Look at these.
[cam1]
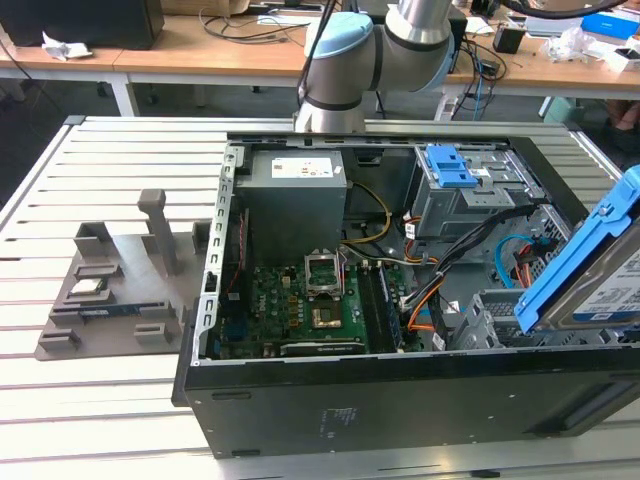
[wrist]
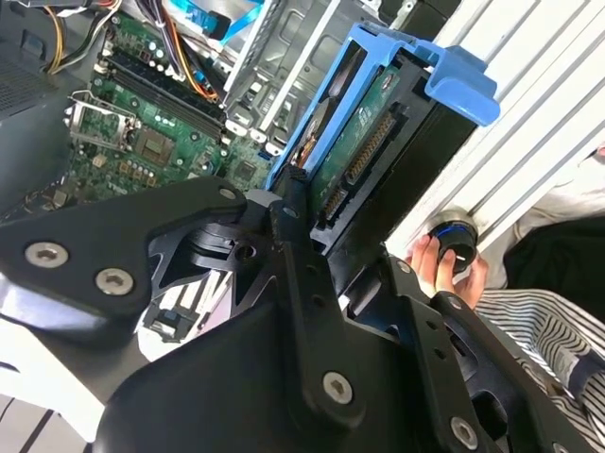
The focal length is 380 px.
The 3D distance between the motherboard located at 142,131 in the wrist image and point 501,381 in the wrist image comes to 448mm.
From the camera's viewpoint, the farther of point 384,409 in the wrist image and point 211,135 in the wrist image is point 211,135 in the wrist image.
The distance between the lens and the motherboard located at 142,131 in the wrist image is 442mm.
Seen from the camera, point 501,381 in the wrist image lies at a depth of 94mm.
